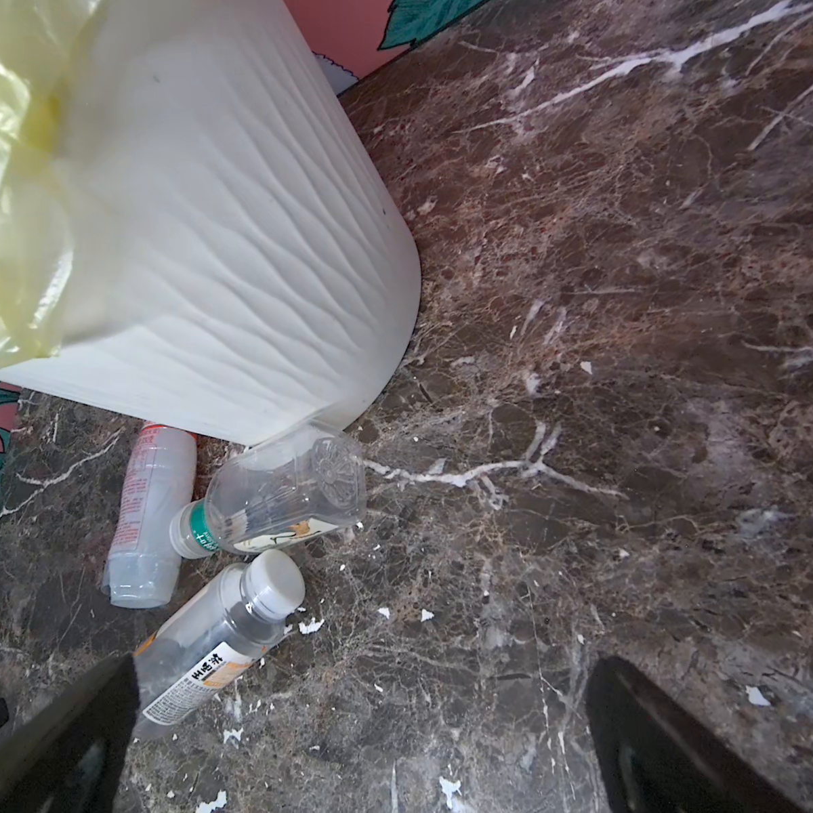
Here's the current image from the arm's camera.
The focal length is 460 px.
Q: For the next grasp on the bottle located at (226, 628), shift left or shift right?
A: Left
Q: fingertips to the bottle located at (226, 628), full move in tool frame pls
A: Left: 82 mm, down: 145 mm, forward: 134 mm
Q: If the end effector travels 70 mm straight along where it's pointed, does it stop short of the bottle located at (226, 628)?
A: Yes
